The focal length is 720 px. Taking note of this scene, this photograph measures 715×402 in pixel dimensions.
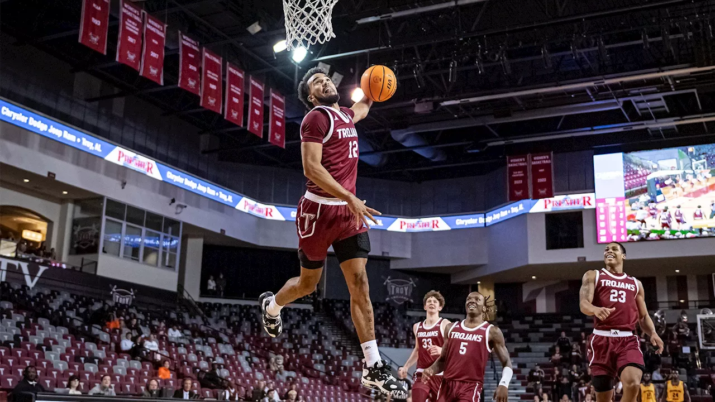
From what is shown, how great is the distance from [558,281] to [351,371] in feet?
44.4

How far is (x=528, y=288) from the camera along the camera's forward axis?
3531 centimetres

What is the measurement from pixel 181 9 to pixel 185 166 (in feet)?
31.6

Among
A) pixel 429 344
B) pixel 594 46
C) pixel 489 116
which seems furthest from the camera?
pixel 489 116

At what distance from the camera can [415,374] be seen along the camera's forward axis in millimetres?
9594

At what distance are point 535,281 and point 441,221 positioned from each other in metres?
5.59

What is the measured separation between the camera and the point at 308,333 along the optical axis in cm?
2828

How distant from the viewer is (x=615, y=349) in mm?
7938

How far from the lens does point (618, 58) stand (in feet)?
77.0

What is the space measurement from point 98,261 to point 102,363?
25.3 ft

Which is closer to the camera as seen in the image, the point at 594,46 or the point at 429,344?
the point at 429,344

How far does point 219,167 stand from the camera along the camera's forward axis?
30.9 metres

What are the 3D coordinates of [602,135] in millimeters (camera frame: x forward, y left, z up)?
(29609, -10022, 2663)

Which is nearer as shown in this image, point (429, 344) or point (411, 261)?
point (429, 344)

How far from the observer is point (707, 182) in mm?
25844

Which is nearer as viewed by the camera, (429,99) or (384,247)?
(429,99)

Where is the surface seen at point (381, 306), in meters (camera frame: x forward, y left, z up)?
(32.91, -1.10, -4.81)

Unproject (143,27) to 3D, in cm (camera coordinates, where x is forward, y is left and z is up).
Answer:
(1919, 568, 460)

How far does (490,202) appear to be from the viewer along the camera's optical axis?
3359cm

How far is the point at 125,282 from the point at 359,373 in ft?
28.2

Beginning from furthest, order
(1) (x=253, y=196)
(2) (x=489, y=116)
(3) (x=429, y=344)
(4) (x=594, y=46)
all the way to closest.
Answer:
(1) (x=253, y=196)
(2) (x=489, y=116)
(4) (x=594, y=46)
(3) (x=429, y=344)

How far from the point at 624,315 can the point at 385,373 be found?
13.2ft

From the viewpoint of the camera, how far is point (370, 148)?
30.9m
